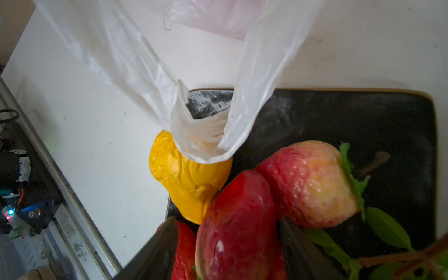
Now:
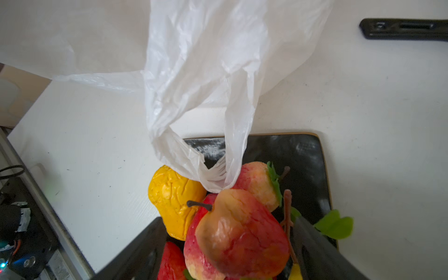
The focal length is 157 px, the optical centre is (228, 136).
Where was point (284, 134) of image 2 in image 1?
[364, 90]
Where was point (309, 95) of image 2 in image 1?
[412, 27]
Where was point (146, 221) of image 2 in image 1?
[152, 189]
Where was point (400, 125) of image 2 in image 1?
out of view
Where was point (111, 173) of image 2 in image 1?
[110, 128]
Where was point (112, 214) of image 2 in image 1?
[114, 175]
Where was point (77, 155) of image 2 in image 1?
[72, 102]
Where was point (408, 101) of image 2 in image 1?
out of view
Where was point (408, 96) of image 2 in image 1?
out of view
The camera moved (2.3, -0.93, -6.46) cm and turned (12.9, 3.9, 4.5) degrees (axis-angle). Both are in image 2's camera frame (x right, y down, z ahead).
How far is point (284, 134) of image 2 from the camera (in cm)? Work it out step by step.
Same point in image 1: (364, 90)
Lens distortion: small
Corrected for the turn = (364, 90) rotated by (-12.9, -3.9, -4.5) degrees = (339, 119)
Disparity in x = 339 − 284 = 55 px
Pixels from centre = 339 − 228 = 111 px
Depth = (focal length × move right − pixels from centre × move ahead) ÷ disparity = (157 × 2.3 − 111 × (-6.46)) ÷ 55 = (361.1 − (-717.06)) ÷ 55 = 1078.16 ÷ 55 = 19.6 cm
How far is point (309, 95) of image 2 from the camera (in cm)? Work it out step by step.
Same point in image 1: (412, 27)
Lens distortion: small, but non-square pixels can throw off triangulation
Depth ≈ 22.0 cm
